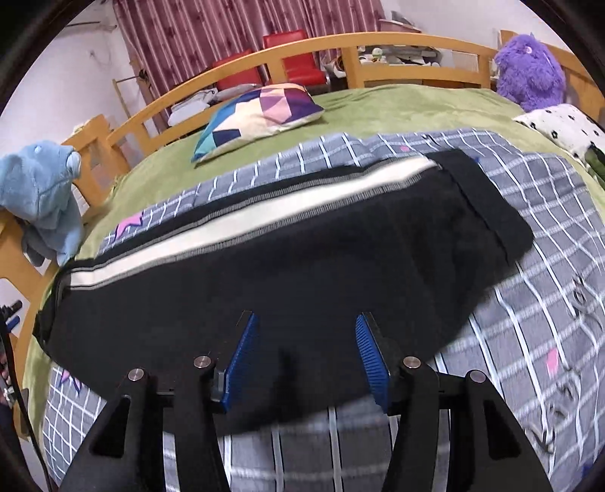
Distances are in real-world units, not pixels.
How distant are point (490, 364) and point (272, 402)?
16.6 centimetres

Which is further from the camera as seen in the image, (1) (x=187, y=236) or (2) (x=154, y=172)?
(2) (x=154, y=172)

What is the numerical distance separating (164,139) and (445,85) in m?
1.219

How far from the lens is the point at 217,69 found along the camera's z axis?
58.9 centimetres

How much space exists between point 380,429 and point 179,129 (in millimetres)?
1077

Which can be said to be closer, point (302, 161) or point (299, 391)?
point (299, 391)

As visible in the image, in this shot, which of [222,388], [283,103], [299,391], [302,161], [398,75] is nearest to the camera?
[222,388]

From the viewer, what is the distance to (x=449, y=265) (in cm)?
15.8

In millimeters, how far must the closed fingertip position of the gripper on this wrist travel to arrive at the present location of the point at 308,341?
43

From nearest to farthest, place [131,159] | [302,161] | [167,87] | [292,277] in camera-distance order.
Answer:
[292,277], [302,161], [131,159], [167,87]

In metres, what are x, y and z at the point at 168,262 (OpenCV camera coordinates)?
(-0.177, 0.006, 0.261)

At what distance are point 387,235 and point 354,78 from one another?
80.3 cm

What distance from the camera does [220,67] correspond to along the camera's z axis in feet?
1.915

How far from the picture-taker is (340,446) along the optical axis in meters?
0.117

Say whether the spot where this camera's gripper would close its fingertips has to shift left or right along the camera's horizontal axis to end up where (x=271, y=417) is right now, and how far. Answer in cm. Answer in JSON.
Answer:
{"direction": "left", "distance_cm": 2.6}

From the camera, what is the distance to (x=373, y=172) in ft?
0.761

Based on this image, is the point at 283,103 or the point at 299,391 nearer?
the point at 299,391

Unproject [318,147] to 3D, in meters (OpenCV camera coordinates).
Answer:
(0.020, -0.190, 0.368)

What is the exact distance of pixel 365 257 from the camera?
0.189 m

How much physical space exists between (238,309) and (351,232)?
121 millimetres

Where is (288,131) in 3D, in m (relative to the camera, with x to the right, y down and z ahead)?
(-0.045, -0.313, 0.513)

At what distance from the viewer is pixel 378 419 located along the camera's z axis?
123mm

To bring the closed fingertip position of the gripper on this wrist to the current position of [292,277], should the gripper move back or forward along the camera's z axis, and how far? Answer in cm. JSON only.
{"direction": "forward", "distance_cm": 7.2}

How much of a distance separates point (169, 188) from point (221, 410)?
1.921 ft

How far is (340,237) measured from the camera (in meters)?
0.206

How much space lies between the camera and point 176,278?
24.0 cm

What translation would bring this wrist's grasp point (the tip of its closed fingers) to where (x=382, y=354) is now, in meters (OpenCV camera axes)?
(0.028, 0.001, -0.047)
